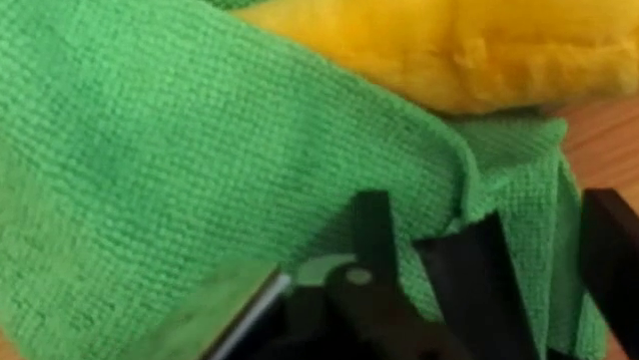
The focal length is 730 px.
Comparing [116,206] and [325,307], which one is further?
[116,206]

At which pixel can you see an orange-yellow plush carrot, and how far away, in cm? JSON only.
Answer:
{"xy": [523, 20], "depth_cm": 14.5}

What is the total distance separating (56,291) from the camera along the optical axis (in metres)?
0.17

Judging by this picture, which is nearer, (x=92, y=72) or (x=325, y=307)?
(x=325, y=307)

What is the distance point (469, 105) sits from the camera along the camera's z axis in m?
0.16

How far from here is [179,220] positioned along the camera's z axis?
165mm

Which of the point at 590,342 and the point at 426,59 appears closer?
the point at 426,59

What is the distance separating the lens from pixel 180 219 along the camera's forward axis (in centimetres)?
16.5

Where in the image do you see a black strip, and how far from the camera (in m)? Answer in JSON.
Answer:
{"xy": [482, 303], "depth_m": 0.177}

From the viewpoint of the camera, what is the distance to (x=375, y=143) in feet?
0.55

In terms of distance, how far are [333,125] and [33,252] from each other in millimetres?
71

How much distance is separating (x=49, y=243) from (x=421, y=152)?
8.4 centimetres

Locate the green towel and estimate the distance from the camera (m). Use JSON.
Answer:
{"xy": [132, 96], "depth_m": 0.162}

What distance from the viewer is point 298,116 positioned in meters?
0.17

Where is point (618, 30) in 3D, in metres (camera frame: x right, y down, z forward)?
(0.058, -0.029, 0.137)

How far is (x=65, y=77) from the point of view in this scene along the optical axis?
6.19 inches

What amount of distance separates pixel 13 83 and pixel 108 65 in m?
0.02

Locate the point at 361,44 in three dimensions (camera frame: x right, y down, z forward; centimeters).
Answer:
(0.9, -3.0, 15.9)

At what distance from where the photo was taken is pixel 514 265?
18.0cm

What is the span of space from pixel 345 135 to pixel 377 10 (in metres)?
0.03
